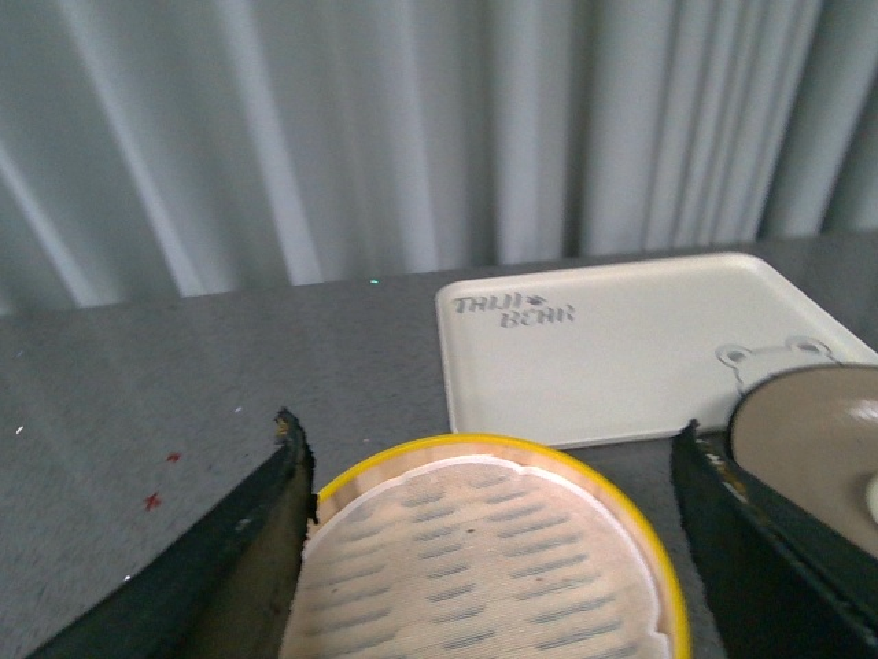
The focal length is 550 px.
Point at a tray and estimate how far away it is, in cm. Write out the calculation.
Location: (626, 350)
Edge pixels: (444, 372), (844, 327)
Size in the image = sqrt((844 - 444)^2 + (372 - 327)^2) = 403 px
True size ≈ 38.7 cm
Distance from the camera = focal length * true size / size in the image = 550 * 38.7 / 403 = 52.8 cm
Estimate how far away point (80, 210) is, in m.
0.642
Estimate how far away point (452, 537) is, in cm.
34.7
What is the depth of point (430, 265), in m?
0.702
